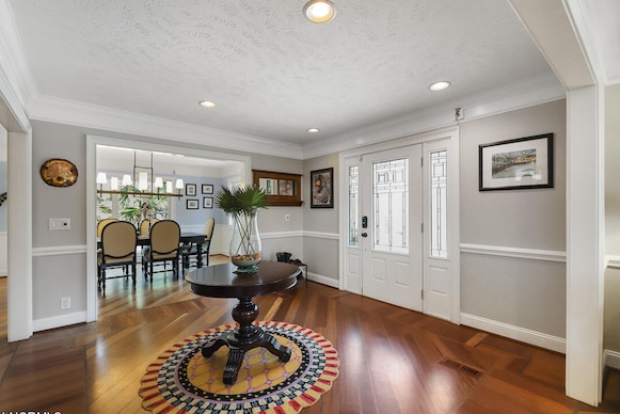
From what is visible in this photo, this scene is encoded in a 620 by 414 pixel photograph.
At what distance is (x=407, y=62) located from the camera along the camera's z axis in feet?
7.40

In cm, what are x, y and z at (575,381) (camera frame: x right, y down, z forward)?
(175, 115, 188)

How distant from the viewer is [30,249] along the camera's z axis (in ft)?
9.14

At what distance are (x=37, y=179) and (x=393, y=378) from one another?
3833 mm

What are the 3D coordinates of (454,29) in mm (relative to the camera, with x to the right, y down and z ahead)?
(922, -1137, 1845)

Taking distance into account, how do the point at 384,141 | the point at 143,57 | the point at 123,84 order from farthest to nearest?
the point at 384,141 > the point at 123,84 > the point at 143,57

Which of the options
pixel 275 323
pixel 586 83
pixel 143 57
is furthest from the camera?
pixel 275 323

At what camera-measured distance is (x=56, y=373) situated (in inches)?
84.3

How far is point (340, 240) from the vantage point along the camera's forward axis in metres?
4.41

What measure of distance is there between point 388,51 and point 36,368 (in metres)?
3.66

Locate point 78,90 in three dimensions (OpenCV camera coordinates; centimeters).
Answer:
(-223, -112, 273)

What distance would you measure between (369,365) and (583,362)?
1.39 m

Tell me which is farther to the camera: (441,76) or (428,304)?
(428,304)

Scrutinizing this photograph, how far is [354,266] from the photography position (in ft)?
14.0

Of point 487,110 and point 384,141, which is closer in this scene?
point 487,110

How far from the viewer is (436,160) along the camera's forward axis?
3.33m

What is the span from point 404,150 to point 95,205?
3.71 meters

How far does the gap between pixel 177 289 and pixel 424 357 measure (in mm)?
3722

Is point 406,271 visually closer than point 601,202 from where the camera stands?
No

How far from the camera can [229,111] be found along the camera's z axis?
3324 millimetres

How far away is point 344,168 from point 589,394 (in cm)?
338

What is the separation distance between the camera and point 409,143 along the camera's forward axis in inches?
140

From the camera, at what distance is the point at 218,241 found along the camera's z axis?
807 cm
